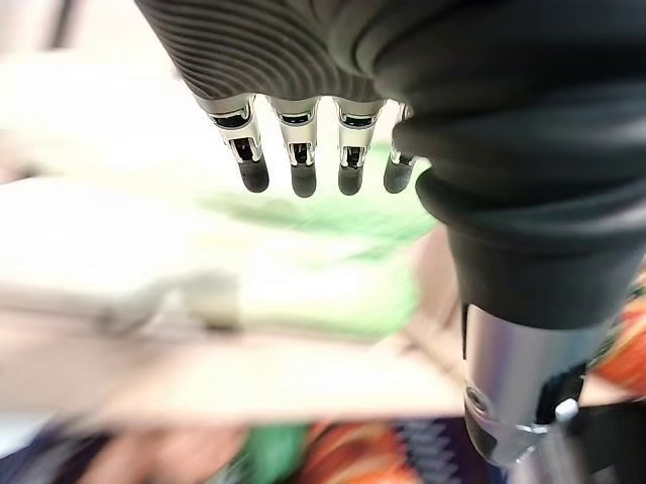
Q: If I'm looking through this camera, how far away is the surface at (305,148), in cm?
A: Maybe 14.8 cm.
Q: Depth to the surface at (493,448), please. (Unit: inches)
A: Around 2.9 in.
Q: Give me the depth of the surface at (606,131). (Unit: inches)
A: It's 1.6 in away.
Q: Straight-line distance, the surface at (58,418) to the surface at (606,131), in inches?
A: approx 8.1 in
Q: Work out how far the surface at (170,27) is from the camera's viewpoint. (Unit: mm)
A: Maybe 63 mm.
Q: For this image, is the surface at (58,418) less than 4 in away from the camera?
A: No.
